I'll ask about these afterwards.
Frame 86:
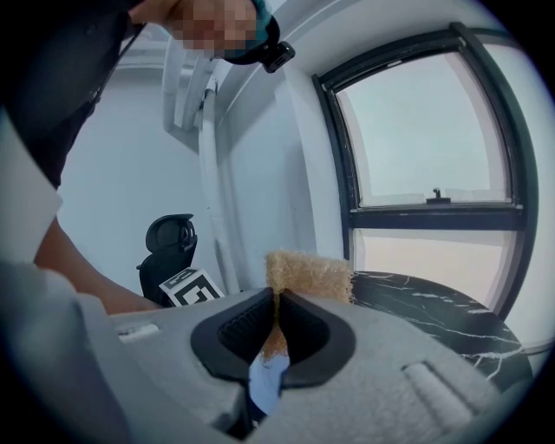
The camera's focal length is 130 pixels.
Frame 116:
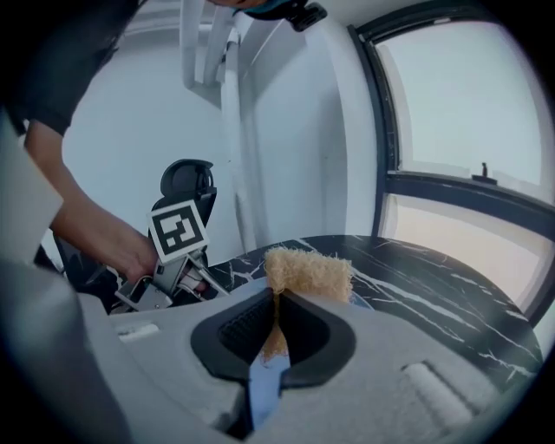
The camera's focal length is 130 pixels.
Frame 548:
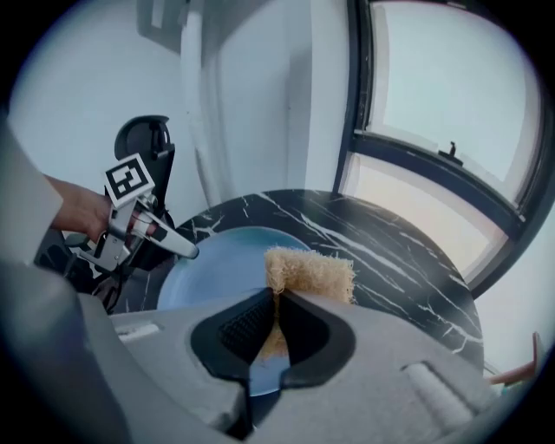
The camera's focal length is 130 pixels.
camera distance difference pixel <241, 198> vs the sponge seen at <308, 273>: 33.4 cm
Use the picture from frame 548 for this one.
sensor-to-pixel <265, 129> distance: 51.5 cm
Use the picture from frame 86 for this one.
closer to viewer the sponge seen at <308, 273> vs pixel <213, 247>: the sponge seen at <308, 273>
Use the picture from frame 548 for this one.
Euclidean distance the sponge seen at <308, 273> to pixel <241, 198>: 38.7 cm
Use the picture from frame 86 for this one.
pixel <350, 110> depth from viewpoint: 54.6 cm
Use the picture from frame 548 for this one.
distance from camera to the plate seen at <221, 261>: 22.9 cm
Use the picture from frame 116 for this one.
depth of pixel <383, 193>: 49.6 cm
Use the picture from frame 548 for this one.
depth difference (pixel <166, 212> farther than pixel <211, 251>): 46.3 cm
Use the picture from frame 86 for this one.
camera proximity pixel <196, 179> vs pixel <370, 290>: pixel <370, 290>
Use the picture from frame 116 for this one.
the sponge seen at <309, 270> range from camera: 10.2 cm
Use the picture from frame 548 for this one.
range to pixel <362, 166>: 56.9 cm
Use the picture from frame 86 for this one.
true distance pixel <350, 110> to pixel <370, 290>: 87.9 cm
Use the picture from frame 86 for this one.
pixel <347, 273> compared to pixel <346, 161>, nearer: pixel <347, 273>
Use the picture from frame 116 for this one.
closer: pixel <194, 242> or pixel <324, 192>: pixel <194, 242>
